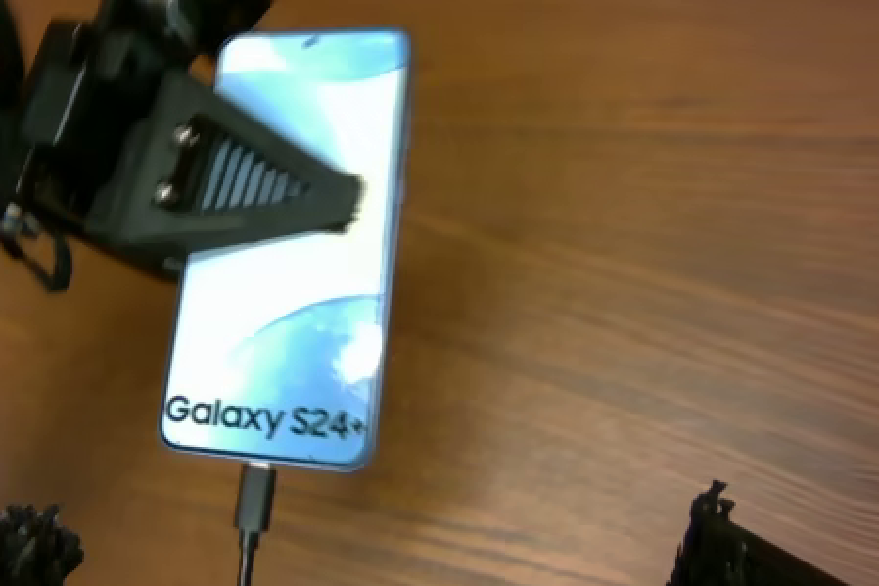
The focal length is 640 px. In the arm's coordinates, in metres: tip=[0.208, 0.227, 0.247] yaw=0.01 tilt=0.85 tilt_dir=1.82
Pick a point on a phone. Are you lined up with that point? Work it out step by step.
Phone: at (282, 322)
Spot straight below the gripper: (508, 566)
Gap right in the image: about -0.056 m
Gap up in the image: about 0.075 m
Image right, in the arm's axes = (cos(yaw), sin(yaw)) = (cos(0.01), sin(0.01)) = (1.000, 0.010)
Image up, in the arm's axes = (-sin(yaw), cos(yaw)) = (-0.010, 1.000)
Move = gap right * image right + gap up * image up = -0.056 * (1.000, 0.010) + 0.075 * (-0.010, 1.000) = (-0.057, 0.074) m
New position = tip + move = (0.208, 0.227) + (-0.057, 0.074) = (0.151, 0.301) m
Length of the move = sqrt((-0.057)^2 + 0.074^2) = 0.093 m
Lined up (within 0.02 m)? 0.093 >= 0.02, so no
